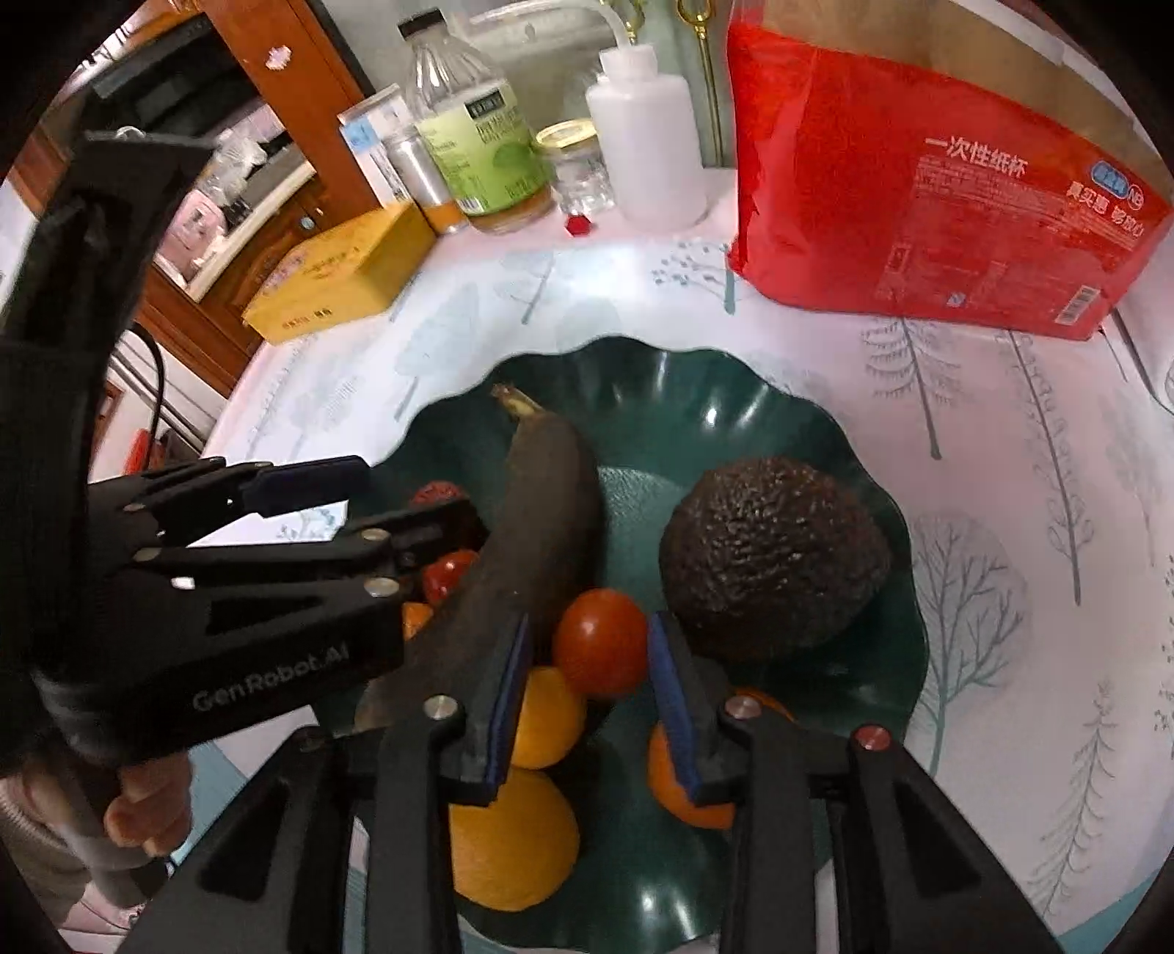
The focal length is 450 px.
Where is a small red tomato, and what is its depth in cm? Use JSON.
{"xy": [601, 637], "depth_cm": 11.3}
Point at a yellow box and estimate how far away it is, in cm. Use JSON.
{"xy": [352, 269], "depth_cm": 25.8}
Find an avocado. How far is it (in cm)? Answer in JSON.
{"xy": [772, 555], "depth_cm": 10.6}
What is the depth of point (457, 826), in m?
0.098
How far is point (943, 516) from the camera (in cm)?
14.4
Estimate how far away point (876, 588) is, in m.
0.113
